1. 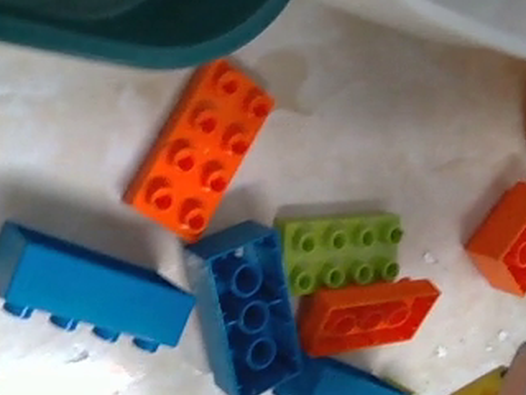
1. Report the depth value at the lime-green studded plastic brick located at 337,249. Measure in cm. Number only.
27.8
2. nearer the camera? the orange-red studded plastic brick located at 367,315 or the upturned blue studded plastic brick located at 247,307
upturned blue studded plastic brick
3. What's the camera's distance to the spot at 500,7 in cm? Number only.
31.6
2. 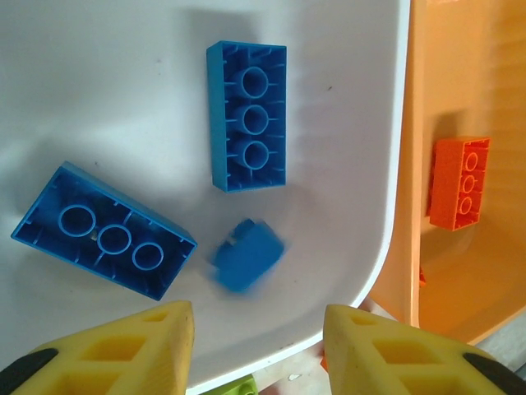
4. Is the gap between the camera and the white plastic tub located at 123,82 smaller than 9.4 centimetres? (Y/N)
N
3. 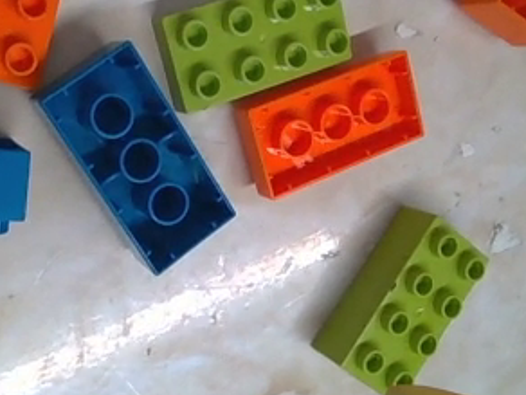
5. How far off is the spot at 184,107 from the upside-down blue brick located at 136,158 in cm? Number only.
2.6
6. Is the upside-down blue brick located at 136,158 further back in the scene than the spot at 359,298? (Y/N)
N
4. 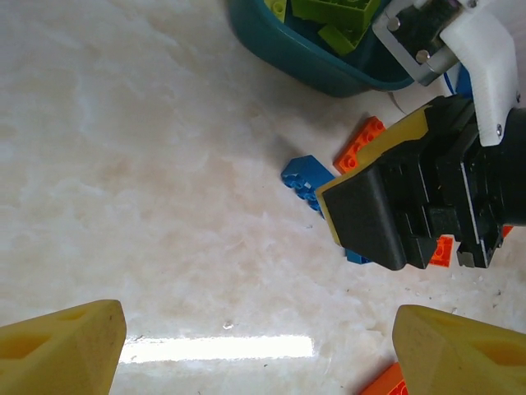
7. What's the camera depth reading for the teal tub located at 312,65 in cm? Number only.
23.5
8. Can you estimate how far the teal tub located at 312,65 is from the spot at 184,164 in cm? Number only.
12.0
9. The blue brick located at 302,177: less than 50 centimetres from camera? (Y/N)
Y
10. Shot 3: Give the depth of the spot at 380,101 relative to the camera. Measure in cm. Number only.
25.6
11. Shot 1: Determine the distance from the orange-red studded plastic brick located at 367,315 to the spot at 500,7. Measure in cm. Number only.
15.6
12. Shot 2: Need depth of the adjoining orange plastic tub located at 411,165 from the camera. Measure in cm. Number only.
13.8
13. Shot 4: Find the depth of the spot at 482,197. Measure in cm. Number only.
14.3
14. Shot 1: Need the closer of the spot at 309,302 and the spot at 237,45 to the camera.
spot at 237,45
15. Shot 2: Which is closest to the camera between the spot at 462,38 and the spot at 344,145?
spot at 344,145
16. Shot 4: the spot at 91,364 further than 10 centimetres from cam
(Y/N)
N
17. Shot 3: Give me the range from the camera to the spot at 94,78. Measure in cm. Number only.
19.8
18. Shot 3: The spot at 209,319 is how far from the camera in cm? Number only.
25.1
